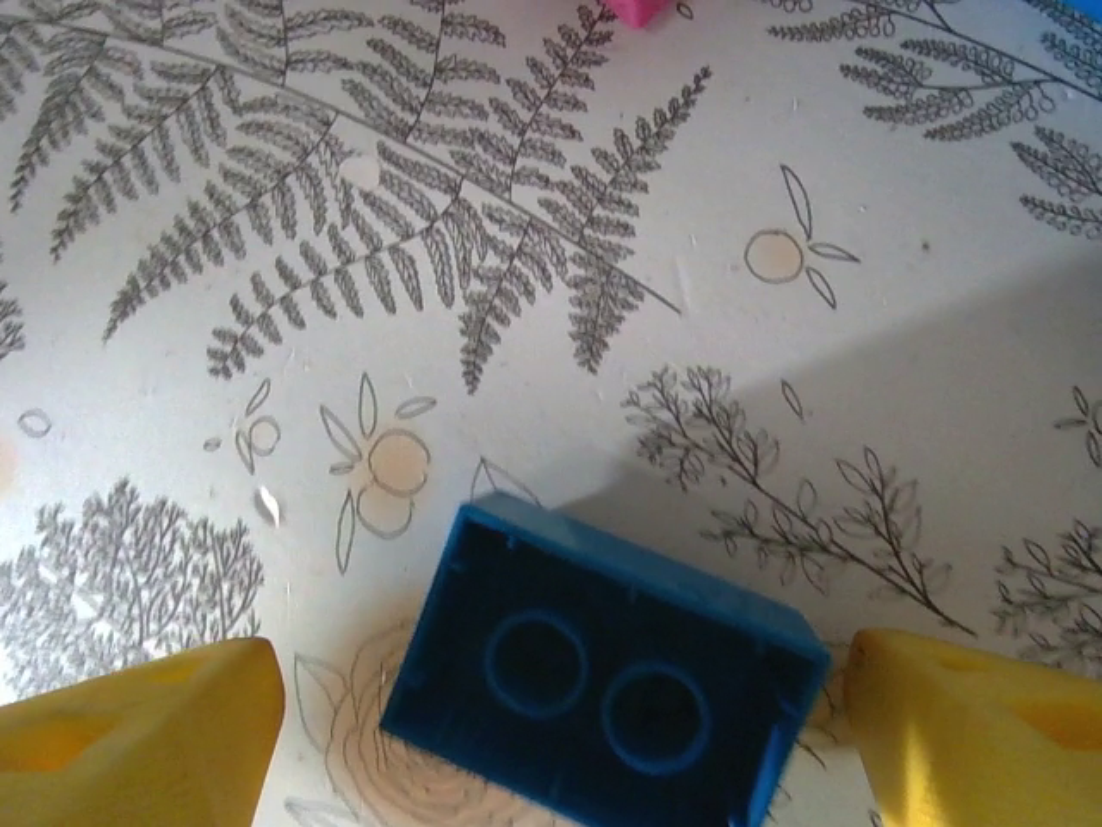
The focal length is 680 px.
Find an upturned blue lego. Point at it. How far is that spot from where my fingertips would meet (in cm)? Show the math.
Where the fingertips would meet: pixel (564, 669), depth ~ 9.3 cm
Upturned blue lego: pixel (605, 690), depth ~ 8.5 cm
Forward = object depth - fingertip depth = 8.5 - 9.3 = -0.8 cm
Right of the fingertips ~ 0.5 cm
Down from the fingertips ~ -0.1 cm
Distance = sqrt(forward**2 + right**2 + down**2) = sqrt((-0.8)**2 + 0.5**2 + (-0.1)**2) = 0.9 cm
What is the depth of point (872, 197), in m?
0.099
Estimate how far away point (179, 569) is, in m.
0.115
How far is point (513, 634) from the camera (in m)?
0.087
